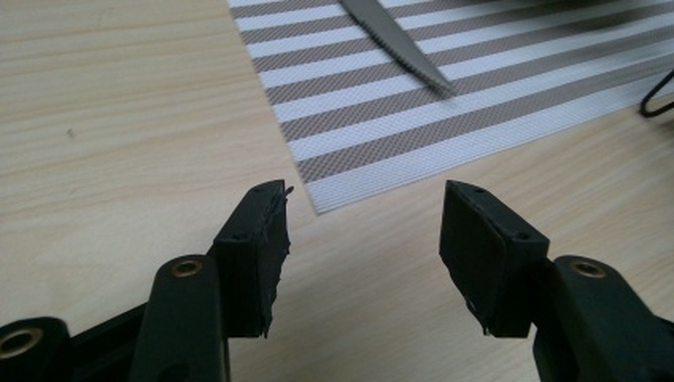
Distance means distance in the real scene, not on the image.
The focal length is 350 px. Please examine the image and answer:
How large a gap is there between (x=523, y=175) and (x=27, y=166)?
20.8cm

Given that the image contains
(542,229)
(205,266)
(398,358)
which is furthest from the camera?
(542,229)

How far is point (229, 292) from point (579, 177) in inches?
6.47

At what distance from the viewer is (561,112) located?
0.182 metres

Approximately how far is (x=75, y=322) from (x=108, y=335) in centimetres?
6.5

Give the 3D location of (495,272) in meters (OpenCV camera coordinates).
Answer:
(0.034, 0.017, 0.074)

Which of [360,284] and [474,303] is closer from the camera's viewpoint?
[474,303]

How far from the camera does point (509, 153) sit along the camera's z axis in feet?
0.536

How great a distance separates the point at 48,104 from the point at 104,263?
3.30 inches

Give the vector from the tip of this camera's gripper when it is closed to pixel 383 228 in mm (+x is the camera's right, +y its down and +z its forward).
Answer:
(9, 7, 24)

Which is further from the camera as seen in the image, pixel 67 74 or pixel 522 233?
pixel 67 74

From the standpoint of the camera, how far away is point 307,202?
13.9 cm

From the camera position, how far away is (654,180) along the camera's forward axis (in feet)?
0.540

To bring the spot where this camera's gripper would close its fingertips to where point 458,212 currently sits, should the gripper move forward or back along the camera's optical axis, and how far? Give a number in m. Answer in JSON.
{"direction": "back", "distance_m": 0.022}

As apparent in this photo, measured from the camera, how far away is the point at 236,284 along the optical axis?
2.87 inches

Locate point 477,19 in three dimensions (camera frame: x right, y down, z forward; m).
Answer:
(0.089, -0.109, 0.217)

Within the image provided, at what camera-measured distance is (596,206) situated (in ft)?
0.503

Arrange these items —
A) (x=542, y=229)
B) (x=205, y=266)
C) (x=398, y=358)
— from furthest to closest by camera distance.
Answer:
(x=542, y=229) → (x=398, y=358) → (x=205, y=266)

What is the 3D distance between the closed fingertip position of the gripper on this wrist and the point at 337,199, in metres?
0.029

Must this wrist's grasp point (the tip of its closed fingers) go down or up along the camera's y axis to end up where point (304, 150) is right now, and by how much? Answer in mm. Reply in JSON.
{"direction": "up", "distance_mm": 25}

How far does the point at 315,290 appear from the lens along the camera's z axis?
123 millimetres

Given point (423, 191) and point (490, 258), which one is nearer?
point (490, 258)

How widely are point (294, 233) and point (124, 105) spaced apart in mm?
99

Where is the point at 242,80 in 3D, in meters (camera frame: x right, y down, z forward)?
(-0.046, -0.054, 0.169)

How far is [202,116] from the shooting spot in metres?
0.155

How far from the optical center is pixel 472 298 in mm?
83

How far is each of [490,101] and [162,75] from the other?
0.165 metres
